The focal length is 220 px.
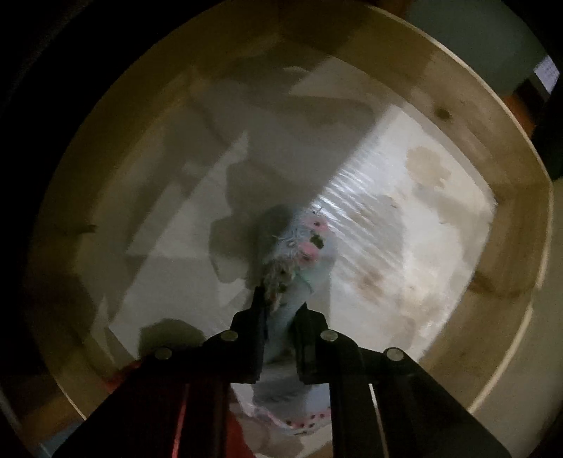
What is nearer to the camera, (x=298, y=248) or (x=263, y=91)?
(x=298, y=248)

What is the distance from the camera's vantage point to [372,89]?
14.7cm

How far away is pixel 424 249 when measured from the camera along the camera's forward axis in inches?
5.45

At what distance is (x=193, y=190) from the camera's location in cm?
15.0

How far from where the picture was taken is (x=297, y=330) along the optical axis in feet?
0.281

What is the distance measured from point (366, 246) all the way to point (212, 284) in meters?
0.111

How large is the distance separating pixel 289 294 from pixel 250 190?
8.3cm

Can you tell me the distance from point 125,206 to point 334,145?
178 mm

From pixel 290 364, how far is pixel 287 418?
4.9 centimetres

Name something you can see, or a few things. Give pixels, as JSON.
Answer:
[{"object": "open wooden drawer", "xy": [510, 211]}]

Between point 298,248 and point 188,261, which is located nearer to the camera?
point 298,248

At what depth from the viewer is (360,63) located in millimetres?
146

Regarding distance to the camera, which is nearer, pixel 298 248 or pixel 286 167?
pixel 298 248

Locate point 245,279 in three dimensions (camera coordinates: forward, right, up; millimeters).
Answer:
(144, -24, -27)

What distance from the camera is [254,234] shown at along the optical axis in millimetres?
145

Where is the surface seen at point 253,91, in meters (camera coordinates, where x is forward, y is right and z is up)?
(0.152, -0.022, 0.126)

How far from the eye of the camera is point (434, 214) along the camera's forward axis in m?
0.139

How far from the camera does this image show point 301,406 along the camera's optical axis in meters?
0.099
